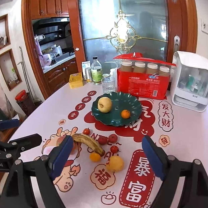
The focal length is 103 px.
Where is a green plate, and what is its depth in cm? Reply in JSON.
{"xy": [132, 114], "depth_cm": 45.6}
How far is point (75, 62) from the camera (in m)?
1.759
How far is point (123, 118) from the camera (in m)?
0.446
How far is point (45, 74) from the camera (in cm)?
120.9
